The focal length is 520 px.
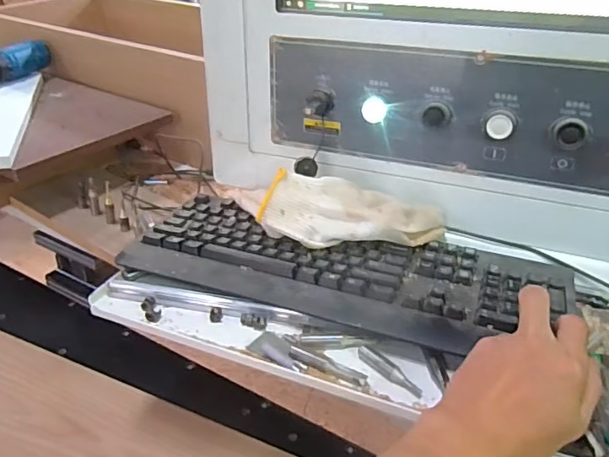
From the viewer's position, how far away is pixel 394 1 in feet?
1.736

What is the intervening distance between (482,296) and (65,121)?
687 mm

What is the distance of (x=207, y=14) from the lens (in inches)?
23.17

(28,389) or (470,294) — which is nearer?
(470,294)

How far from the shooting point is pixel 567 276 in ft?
1.714

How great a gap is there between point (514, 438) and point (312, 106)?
38.2 centimetres

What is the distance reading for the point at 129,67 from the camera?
0.977 meters

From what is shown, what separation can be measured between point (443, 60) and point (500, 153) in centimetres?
11.2

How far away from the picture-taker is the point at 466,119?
538 millimetres

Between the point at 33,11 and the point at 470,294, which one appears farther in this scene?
the point at 33,11

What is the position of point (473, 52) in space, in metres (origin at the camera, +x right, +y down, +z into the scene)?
(0.166, -0.172, 0.511)

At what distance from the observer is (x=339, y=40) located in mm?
561

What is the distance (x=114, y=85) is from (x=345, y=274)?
71.4cm

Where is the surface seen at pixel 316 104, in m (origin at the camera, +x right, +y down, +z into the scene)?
(0.014, -0.137, 0.578)

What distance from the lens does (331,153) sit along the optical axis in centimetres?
61.5

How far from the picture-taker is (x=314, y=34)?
22.37 inches

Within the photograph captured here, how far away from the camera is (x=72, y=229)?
0.728 m

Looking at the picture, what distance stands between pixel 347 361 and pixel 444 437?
138mm

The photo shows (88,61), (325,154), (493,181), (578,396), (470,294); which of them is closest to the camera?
(578,396)

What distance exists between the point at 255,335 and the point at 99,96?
0.636m

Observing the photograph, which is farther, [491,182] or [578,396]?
[491,182]

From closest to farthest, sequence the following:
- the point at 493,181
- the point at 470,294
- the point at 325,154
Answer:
the point at 470,294 < the point at 493,181 < the point at 325,154

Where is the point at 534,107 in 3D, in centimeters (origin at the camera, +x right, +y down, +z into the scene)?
(22.5, -11.9, 51.1)
